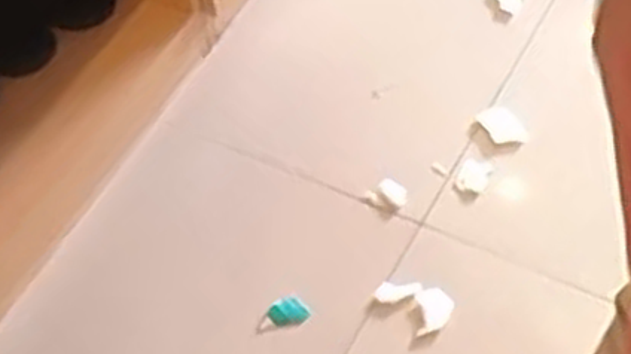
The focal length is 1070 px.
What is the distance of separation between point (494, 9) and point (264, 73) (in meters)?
0.33

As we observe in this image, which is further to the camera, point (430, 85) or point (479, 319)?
point (430, 85)

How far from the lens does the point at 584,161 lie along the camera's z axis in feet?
4.23

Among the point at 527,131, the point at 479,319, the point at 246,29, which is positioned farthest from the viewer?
the point at 246,29

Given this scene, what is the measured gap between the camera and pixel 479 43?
4.754 feet

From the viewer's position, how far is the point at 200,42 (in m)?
1.42

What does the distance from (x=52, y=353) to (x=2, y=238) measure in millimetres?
143

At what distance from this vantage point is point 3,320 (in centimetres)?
122.0

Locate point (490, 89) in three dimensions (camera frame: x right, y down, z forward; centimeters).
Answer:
(22.7, -11.3, 139.7)

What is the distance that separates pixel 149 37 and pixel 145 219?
0.23 meters

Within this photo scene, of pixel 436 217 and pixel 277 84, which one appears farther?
pixel 277 84

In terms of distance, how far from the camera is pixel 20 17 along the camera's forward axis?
4.392ft

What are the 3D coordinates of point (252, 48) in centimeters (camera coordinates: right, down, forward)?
(-8.5, -17.2, 144.5)

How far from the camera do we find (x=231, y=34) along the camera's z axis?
1443 mm

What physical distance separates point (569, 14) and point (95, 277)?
0.70m

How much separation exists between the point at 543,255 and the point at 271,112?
15.89 inches

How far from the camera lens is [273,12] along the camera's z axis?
1475 millimetres

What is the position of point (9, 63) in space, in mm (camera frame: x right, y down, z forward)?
(-383, -142, 1356)

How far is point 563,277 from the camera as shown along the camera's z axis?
4.087 ft

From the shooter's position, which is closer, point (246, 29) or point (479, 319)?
point (479, 319)

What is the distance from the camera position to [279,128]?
4.624 ft

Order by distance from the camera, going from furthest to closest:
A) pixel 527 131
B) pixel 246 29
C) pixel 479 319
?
pixel 246 29 > pixel 527 131 > pixel 479 319

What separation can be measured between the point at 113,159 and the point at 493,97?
0.49 meters
